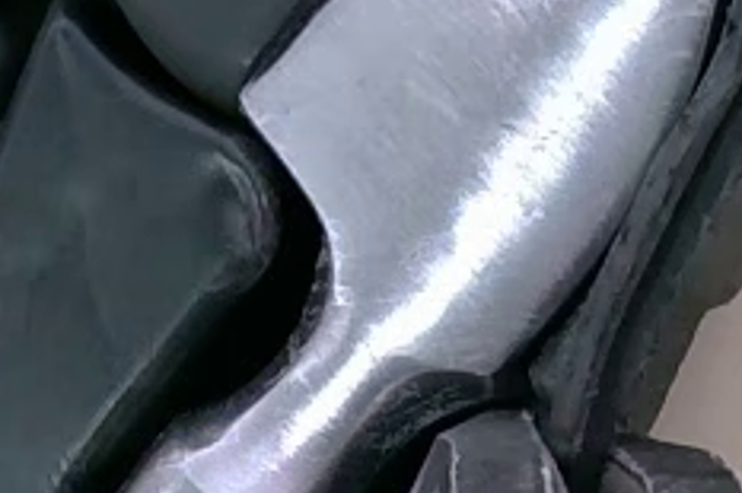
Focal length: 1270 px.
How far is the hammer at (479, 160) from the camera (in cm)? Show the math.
True size ≈ 3.2 cm
Edge pixels: (305, 27), (600, 253)
Size in the image = √((600 - 305)² + (253 - 27)²) = 372 px
Distance from the camera = focal length · true size / size in the image = 1270 · 3.2 / 372 = 10.9 cm
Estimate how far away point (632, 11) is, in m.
0.10
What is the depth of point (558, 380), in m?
0.10
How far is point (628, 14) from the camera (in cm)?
10.0
